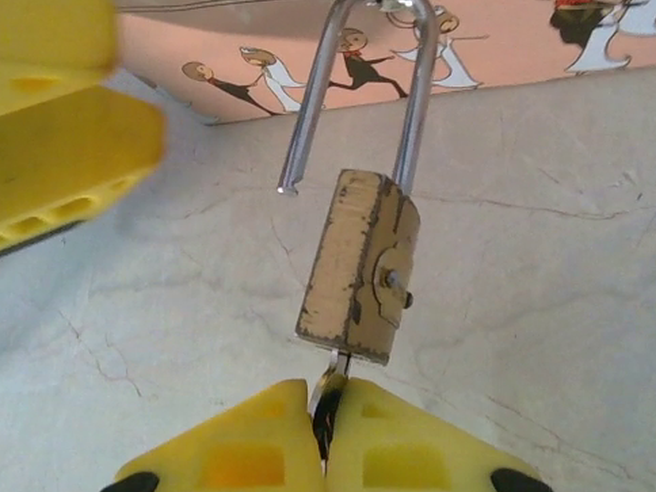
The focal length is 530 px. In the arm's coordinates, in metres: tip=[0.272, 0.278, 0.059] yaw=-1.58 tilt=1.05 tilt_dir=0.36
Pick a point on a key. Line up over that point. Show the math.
Key: pixel (331, 378)
Where the gripper would land: (428, 435)
Offset right in the image: about 0.006 m, ignoring height (the point only appears left of the landing spot because of the viewpoint)
Offset up in the image: about 0.004 m
Image right, in the arm's axes = (cos(yaw), sin(yaw)) = (cos(-1.58), sin(-1.58)) = (-0.009, -1.000)
Image up, in the arm's axes = (-sin(yaw), cos(yaw)) = (1.000, -0.009)
Move = offset right * image right + offset up * image up = 0.006 * (-0.009, -1.000) + 0.004 * (1.000, -0.009) = (0.004, -0.006) m
New position = tip + move = (0.272, 0.278) + (0.004, -0.006) = (0.276, 0.272) m
Distance to move = sqrt(0.004^2 + (-0.006)^2) = 0.007 m
Already lined up (within 0.02 m)? 0.007 < 0.02, so yes
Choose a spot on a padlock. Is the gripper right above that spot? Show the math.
Padlock: pixel (361, 267)
Where the gripper would land: (428, 435)
Offset right in the image: about 0.016 m, ignoring height (the point only appears left of the landing spot because of the viewpoint)
Offset up in the image: about 0.019 m
Image right, in the arm's axes = (cos(yaw), sin(yaw)) = (cos(-1.58), sin(-1.58)) = (-0.009, -1.000)
Image up, in the arm's axes = (-sin(yaw), cos(yaw)) = (1.000, -0.009)
Move = offset right * image right + offset up * image up = 0.016 * (-0.009, -1.000) + 0.019 * (1.000, -0.009) = (0.019, -0.016) m
New position = tip + move = (0.272, 0.278) + (0.019, -0.016) = (0.291, 0.262) m
Distance to move = sqrt(0.019^2 + (-0.016)^2) = 0.025 m
Lined up (within 0.02 m)? 0.025 >= 0.02, so no
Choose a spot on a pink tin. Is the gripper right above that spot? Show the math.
Pink tin: pixel (538, 37)
Where the gripper would land: (428, 435)
Offset right in the image: about 0.047 m
Offset up in the image: about 0.086 m
Image right, in the arm's axes = (cos(yaw), sin(yaw)) = (cos(-1.58), sin(-1.58)) = (-0.009, -1.000)
Image up, in the arm's axes = (-sin(yaw), cos(yaw)) = (1.000, -0.009)
Move = offset right * image right + offset up * image up = 0.047 * (-0.009, -1.000) + 0.086 * (1.000, -0.009) = (0.086, -0.048) m
New position = tip + move = (0.272, 0.278) + (0.086, -0.048) = (0.358, 0.230) m
Distance to move = sqrt(0.086^2 + (-0.048)^2) = 0.098 m
Lined up (within 0.02 m)? 0.098 >= 0.02, so no
